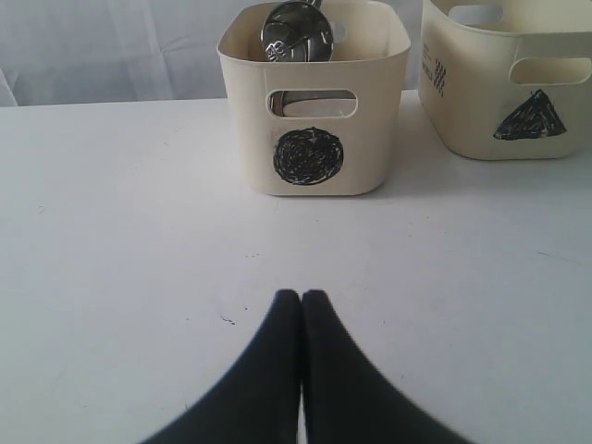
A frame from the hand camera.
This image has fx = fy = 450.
Operator: Quick one: depth of point (x=523, y=371)?
Robot: ~295 millimeters
Operator: Please report the distance between the lens and point (x=103, y=124).
Robot: ~643 millimeters
Operator: which is deeper point (x=17, y=222) or point (x=118, y=171)
Robot: Point (x=118, y=171)
Operator: farther from camera: point (x=88, y=129) or point (x=220, y=362)?
Robot: Point (x=88, y=129)
Operator: How far off is point (x=58, y=368) from whoever took this picture?
Robot: ~313 millimeters
